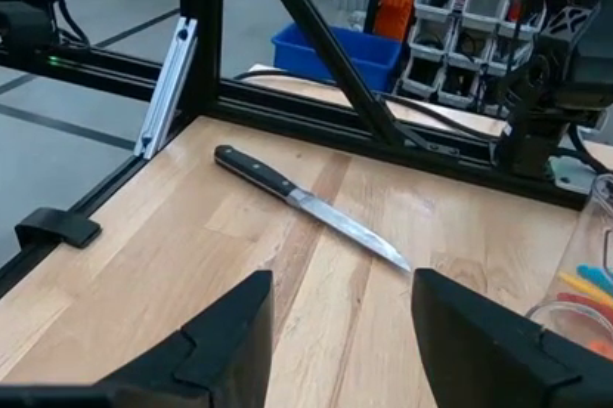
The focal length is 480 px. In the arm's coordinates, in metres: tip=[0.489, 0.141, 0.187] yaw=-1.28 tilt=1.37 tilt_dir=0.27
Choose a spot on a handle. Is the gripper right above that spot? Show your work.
Handle: at (241, 164)
Spot straight below the gripper: below the picture
Error right in the picture ≈ -0.049 m
Error up in the picture ≈ 0.322 m
Picture right, in the arm's axes = (cos(yaw), sin(yaw)) = (cos(-1.28), sin(-1.28)) = (0.287, -0.958)
Picture up, in the arm's axes = (-sin(yaw), cos(yaw)) = (0.958, 0.287)
Move = error right × picture right + error up × picture up = -0.049 × (0.287, -0.958) + 0.322 × (0.958, 0.287) = (0.294, 0.139) m
New position = tip + move = (0.489, 0.141) + (0.294, 0.139) = (0.783, 0.280) m
Distance to move = √(0.294² + 0.139²) = 0.325 m
Lined up (within 0.02 m)? 0.325 ≥ 0.02, so no
